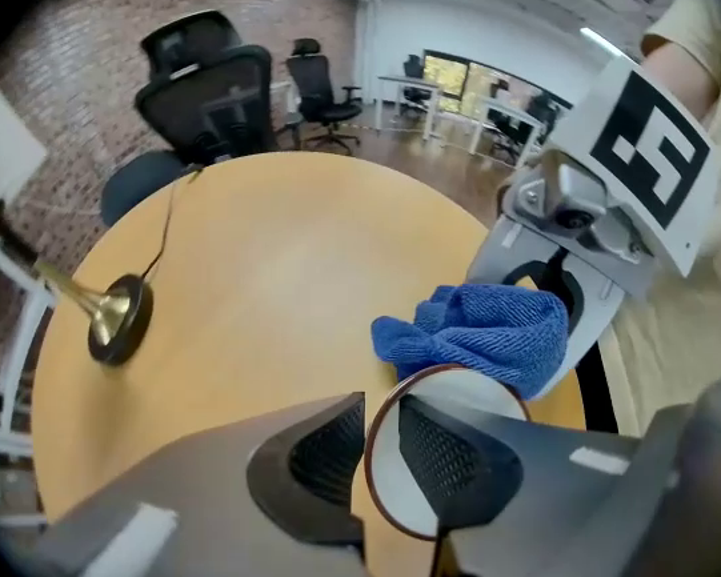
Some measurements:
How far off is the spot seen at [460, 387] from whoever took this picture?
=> 9.5 cm
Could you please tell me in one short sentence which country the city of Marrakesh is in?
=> Marrakesh is in Morocco.
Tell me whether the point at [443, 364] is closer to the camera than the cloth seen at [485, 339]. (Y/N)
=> N
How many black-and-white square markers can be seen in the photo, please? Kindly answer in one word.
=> One
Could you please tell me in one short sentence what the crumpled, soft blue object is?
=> It is a blue cloth.
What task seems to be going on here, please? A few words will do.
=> Wiping a dish clean
